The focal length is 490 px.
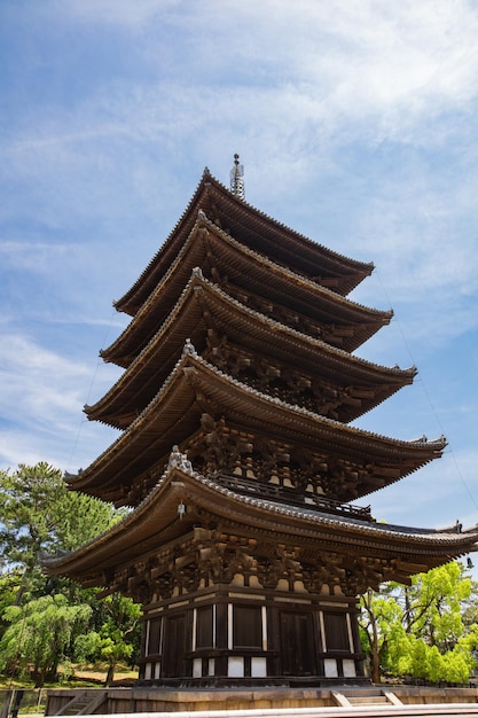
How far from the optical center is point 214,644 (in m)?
10.8

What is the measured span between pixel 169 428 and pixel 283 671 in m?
6.84

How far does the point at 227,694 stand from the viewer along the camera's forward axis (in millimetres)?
8602

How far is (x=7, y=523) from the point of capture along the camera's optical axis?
40562mm

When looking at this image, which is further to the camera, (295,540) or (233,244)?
(233,244)

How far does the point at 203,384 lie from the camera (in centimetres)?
1215

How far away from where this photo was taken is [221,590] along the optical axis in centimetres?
1115

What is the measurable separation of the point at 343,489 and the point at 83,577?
9.41 m

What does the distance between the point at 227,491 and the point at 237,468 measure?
3.54m

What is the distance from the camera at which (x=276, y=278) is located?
17234 millimetres

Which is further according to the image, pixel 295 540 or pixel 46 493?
pixel 46 493

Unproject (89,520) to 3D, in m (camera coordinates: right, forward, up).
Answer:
(-11.71, 38.28, -12.65)

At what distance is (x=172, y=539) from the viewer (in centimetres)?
1245

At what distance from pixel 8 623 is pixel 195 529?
36761 mm

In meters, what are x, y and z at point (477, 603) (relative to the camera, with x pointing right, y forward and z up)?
(25.84, 52.81, -26.52)

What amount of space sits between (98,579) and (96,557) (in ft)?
9.53

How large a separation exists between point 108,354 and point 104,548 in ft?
31.3

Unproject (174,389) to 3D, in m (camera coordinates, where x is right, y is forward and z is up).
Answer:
(-1.66, 12.63, -0.79)

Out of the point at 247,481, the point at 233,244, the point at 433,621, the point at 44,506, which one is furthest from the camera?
the point at 44,506

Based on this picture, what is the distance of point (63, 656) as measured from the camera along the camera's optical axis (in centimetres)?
3622

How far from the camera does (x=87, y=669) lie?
42250 mm

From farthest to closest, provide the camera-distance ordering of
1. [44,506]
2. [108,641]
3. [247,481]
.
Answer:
[44,506] → [108,641] → [247,481]

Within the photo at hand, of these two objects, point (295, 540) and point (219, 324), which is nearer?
point (295, 540)
